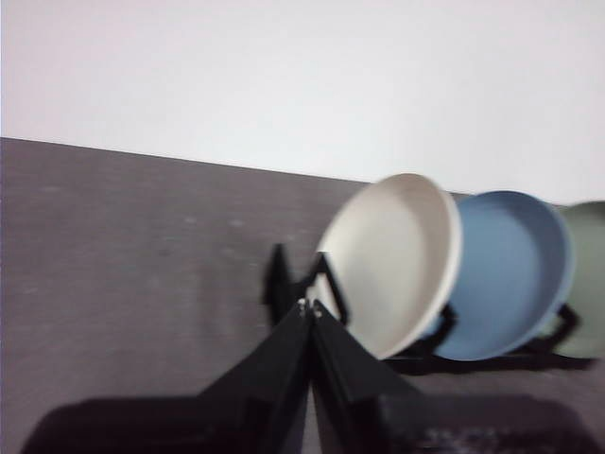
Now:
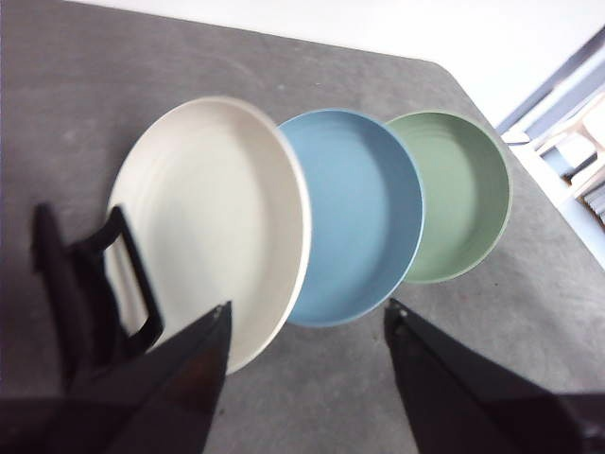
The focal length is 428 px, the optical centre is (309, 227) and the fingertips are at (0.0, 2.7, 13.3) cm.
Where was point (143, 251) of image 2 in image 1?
[340, 278]
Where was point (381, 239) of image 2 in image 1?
[532, 295]
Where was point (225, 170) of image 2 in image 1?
[400, 224]
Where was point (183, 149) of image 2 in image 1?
[371, 217]
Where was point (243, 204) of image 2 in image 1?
[413, 243]
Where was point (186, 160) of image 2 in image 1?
[372, 223]
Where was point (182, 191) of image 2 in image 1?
[368, 245]
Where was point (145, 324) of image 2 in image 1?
[341, 318]
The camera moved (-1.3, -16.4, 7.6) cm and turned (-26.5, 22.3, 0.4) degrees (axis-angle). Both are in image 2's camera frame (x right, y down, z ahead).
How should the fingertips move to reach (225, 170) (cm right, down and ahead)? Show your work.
Same point in image 1: (400, 224)
Lens distortion: small
With the camera's turn undone = (400, 224) rotated by (26.5, -22.3, -0.4) degrees = (228, 8)
Disparity in y = 8 − 170 = -162 px
Pixels from centre = 8 − 227 = -219 px
Depth = (focal length × move down − pixels from centre × move ahead) ÷ disparity = (428 × (-16.4) − (-219) × 7.6) ÷ (-162) = (-7019.2 − (-1664.4)) ÷ (-162) = -5354.8 ÷ (-162) = 33.1 cm
Right of the camera = (x − centre x) × depth ÷ focal length = (225 − 309) × 33.1 ÷ 428 = -6.5 cm
Down from the camera = (y − centre y) × depth ÷ focal length = (170 − 227) × 33.1 ÷ 428 = -4.4 cm
From the fingertips = (right, down, depth) − fingertips = (-6.5, -4.4, 33.1) − (0.0, 2.7, 13.3) = (-6.5, -7.1, 19.8) cm
Would the fingertips close on that exact spot? no
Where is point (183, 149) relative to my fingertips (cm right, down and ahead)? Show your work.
Same point in image 1: (371, 217)
Lens distortion: small
With the camera's turn undone = (371, 217) rotated by (26.5, -22.3, -0.4) degrees = (195, -4)
Disparity in y = -4 − 149 = -153 px
Pixels from centre = -4 − 227 = -231 px
Depth = (focal length × move down − pixels from centre × move ahead) ÷ disparity = (428 × (-16.4) − (-231) × 7.6) ÷ (-153) = (-7019.2 − (-1755.6)) ÷ (-153) = -5263.6 ÷ (-153) = 34.4 cm
Right of the camera = (x − centre x) × depth ÷ focal length = (183 − 309) × 34.4 ÷ 428 = -10.1 cm
Down from the camera = (y − centre y) × depth ÷ focal length = (149 − 227) × 34.4 ÷ 428 = -6.3 cm
From the fingertips = (right, down, depth) − fingertips = (-10.1, -6.3, 34.4) − (0.0, 2.7, 13.3) = (-10.1, -9.0, 21.1) cm
Would the fingertips close on that exact spot? no
